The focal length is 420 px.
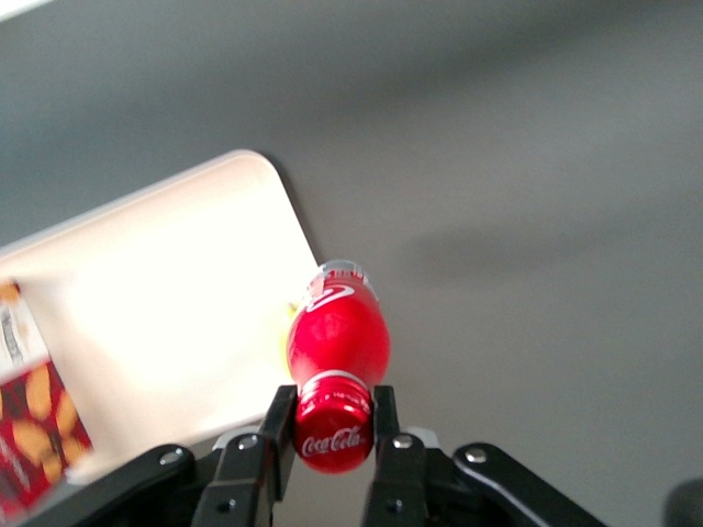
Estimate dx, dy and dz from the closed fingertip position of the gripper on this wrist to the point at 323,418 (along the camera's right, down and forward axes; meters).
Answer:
(0.000, -0.005, -0.024)

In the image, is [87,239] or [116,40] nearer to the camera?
[116,40]

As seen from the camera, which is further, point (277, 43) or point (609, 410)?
point (609, 410)

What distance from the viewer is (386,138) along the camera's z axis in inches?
16.19

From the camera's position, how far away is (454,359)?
452mm

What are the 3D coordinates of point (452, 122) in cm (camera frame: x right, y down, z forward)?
(9.3, -13.7, 40.9)

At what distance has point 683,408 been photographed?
0.464 metres

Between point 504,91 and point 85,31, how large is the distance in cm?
39.9

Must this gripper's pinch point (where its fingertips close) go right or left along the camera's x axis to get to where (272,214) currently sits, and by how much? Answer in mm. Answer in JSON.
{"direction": "left", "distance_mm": 73}

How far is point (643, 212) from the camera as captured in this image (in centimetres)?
42.4

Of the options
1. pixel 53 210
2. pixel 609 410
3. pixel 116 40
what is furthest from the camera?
pixel 609 410

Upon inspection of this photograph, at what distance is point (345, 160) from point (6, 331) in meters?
0.375

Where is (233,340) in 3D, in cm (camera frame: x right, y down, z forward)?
(-13.0, 8.1, 44.5)

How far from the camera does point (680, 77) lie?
399mm

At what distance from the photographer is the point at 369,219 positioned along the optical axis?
0.425 metres

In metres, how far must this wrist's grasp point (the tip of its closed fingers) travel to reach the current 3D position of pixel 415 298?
0.294

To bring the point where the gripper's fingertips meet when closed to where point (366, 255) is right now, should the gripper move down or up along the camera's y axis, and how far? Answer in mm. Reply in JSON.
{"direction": "up", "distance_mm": 62}

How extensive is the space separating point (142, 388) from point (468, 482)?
0.448 metres

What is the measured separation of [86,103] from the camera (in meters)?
0.403

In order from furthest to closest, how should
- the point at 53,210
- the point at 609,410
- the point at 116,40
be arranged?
the point at 609,410
the point at 53,210
the point at 116,40

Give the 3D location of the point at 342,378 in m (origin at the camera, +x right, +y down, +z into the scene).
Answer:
(-0.005, 0.039, 0.143)

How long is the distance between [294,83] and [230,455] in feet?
1.215

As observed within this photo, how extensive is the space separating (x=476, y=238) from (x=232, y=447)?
36.4 cm

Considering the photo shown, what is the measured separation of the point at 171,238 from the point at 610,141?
0.445 metres

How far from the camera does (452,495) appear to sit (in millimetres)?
96

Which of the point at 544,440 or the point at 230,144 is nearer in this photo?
the point at 230,144

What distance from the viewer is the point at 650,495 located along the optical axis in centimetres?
48.4
